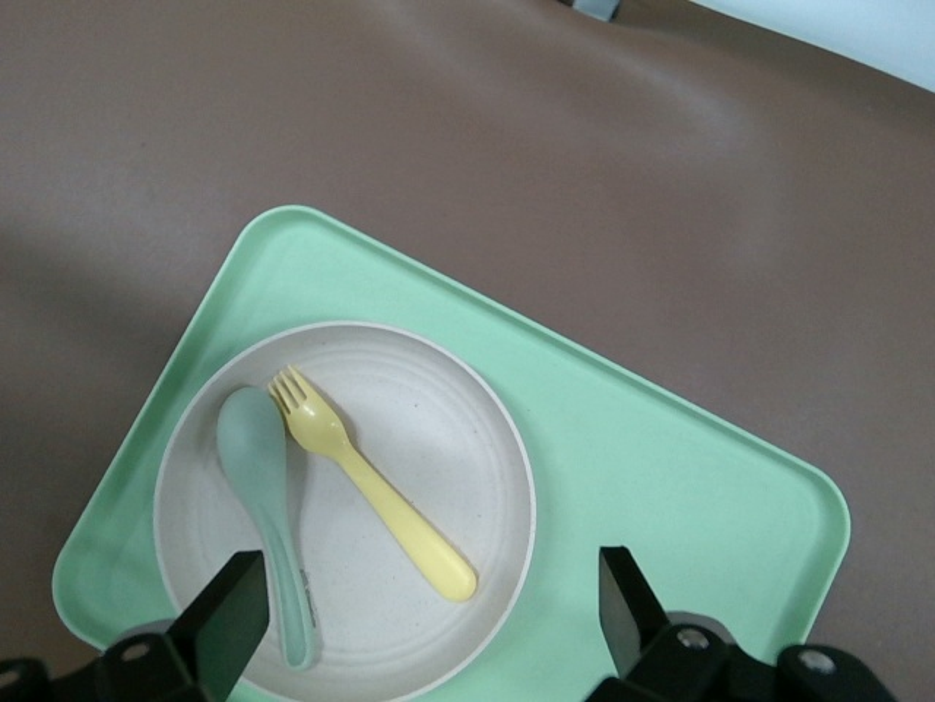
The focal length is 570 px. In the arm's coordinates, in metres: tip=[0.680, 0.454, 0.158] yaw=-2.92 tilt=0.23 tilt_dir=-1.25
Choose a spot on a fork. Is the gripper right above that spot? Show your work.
Fork: pixel (313, 420)
Spot straight below the gripper: (456, 491)
Gap right in the picture ~ -0.075 m
Gap up in the picture ~ 0.040 m
Picture right, in the arm's axes = (cos(yaw), sin(yaw)) = (cos(-2.92), sin(-2.92)) = (-0.976, -0.220)
Picture up, in the arm's axes = (-sin(yaw), cos(yaw)) = (0.220, -0.976)
Move = gap right * picture right + gap up * picture up = -0.075 * (-0.976, -0.220) + 0.040 * (0.220, -0.976) = (0.082, -0.023) m
New position = tip + move = (0.680, 0.454) + (0.082, -0.023) = (0.762, 0.431) m
Distance to move = sqrt(0.082**2 + (-0.023)**2) = 0.085 m
Lined up (within 0.02 m)? 0.085 >= 0.02, so no
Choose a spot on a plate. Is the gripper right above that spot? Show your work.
Plate: pixel (427, 420)
Spot straight below the gripper: (456, 491)
Gap right in the picture ~ -0.016 m
Gap up in the picture ~ 0.039 m
Picture right, in the arm's axes = (cos(yaw), sin(yaw)) = (cos(-2.92), sin(-2.92)) = (-0.976, -0.220)
Picture up, in the arm's axes = (-sin(yaw), cos(yaw)) = (0.220, -0.976)
Move = gap right * picture right + gap up * picture up = -0.016 * (-0.976, -0.220) + 0.039 * (0.220, -0.976) = (0.024, -0.035) m
New position = tip + move = (0.680, 0.454) + (0.024, -0.035) = (0.704, 0.419) m
Distance to move = sqrt(0.024**2 + (-0.035)**2) = 0.042 m
Lined up (within 0.02 m)? 0.042 >= 0.02, so no
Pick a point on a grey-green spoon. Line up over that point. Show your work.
Grey-green spoon: pixel (252, 432)
Spot straight below the gripper: (456, 491)
Gap right in the picture ~ -0.104 m
Gap up in the picture ~ 0.035 m
Picture right, in the arm's axes = (cos(yaw), sin(yaw)) = (cos(-2.92), sin(-2.92)) = (-0.976, -0.220)
Picture up, in the arm's axes = (-sin(yaw), cos(yaw)) = (0.220, -0.976)
Move = gap right * picture right + gap up * picture up = -0.104 * (-0.976, -0.220) + 0.035 * (0.220, -0.976) = (0.109, -0.011) m
New position = tip + move = (0.680, 0.454) + (0.109, -0.011) = (0.789, 0.443) m
Distance to move = sqrt(0.109**2 + (-0.011)**2) = 0.110 m
Lined up to begin with (within 0.02 m)? 0.110 >= 0.02, so no
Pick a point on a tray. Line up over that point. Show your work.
Tray: pixel (735, 530)
Spot straight below the gripper: (456, 491)
Gap right in the picture ~ 0.154 m
Gap up in the picture ~ -0.025 m
Picture right, in the arm's axes = (cos(yaw), sin(yaw)) = (cos(-2.92), sin(-2.92)) = (-0.976, -0.220)
Picture up, in the arm's axes = (-sin(yaw), cos(yaw)) = (0.220, -0.976)
Move = gap right * picture right + gap up * picture up = 0.154 * (-0.976, -0.220) + (-0.025) * (0.220, -0.976) = (-0.156, -0.009) m
New position = tip + move = (0.680, 0.454) + (-0.156, -0.009) = (0.524, 0.445) m
Distance to move = sqrt((-0.156)**2 + (-0.009)**2) = 0.156 m
Lined up to begin with (within 0.02 m)? 0.156 >= 0.02, so no
